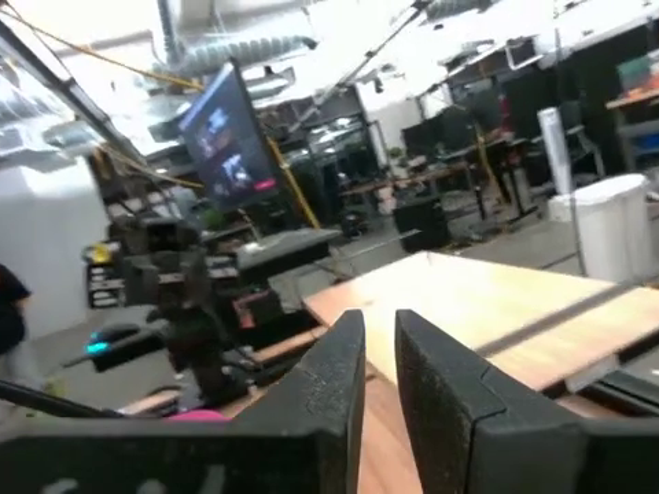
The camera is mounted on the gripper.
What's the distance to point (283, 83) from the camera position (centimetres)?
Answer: ~479.1 cm
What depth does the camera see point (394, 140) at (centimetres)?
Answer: ~472.8 cm
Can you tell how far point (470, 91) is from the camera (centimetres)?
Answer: ~419.1 cm
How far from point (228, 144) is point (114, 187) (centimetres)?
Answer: ~354.1 cm
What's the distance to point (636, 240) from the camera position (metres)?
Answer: ~2.125 m
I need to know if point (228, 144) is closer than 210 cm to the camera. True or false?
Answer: true
